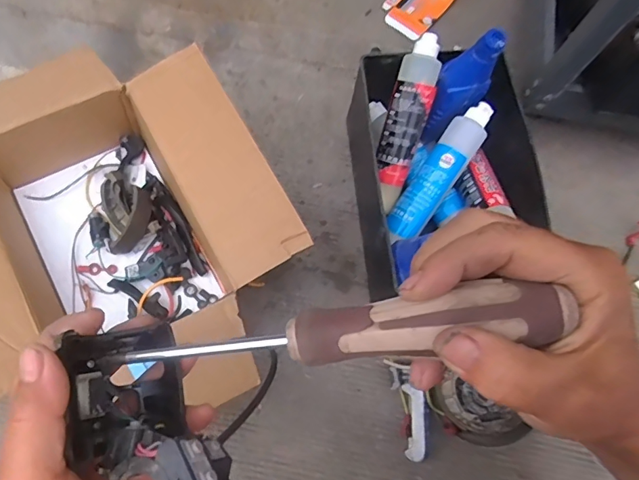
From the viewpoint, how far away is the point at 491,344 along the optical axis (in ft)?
0.603

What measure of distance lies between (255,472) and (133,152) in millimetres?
477

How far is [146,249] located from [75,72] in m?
0.248

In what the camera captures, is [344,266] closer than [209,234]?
No

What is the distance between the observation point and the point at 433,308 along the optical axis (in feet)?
0.646

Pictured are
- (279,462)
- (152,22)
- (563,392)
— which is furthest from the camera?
(152,22)

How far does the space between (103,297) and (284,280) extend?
0.817 ft

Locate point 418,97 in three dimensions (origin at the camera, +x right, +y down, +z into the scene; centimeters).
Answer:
(12.2, -17.8, 64.3)

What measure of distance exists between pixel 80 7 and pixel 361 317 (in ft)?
2.750

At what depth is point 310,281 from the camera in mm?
680

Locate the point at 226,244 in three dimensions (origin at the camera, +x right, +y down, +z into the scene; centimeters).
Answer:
(-10.6, 0.6, 52.7)

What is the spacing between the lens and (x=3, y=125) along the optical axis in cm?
56.8

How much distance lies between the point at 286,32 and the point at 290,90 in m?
0.110

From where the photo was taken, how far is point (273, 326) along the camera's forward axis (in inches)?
25.89

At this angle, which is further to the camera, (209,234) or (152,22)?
(152,22)

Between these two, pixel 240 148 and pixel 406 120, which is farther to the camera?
pixel 406 120

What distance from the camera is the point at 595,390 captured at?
19.4cm

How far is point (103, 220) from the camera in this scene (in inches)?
25.20

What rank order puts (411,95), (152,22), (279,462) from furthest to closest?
1. (152,22)
2. (411,95)
3. (279,462)

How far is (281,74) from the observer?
2.609 ft

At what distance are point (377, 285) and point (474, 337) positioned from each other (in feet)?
1.584

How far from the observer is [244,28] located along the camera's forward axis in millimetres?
820

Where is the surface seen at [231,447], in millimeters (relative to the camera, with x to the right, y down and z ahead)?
(-113, 263, 578)
